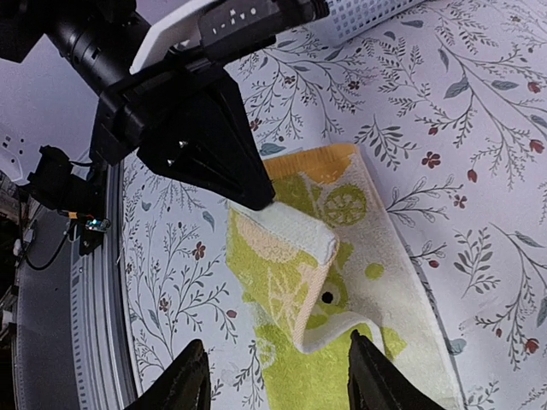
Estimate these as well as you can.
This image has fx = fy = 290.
[request] Compute the depth of the towel at (350,257) in camera coordinates. I need it in cm.
[reply] 22.2
[request] So how far is the towel at (350,257) from the point at (150,106)? I need it in cm.
[reply] 17.7
[request] Which has more distance from the camera: the point at (136,17) or the point at (326,106)?
[reply] point at (326,106)
[request] Of the point at (363,302) and the point at (160,68), which one is farther from the camera?
[reply] point at (363,302)
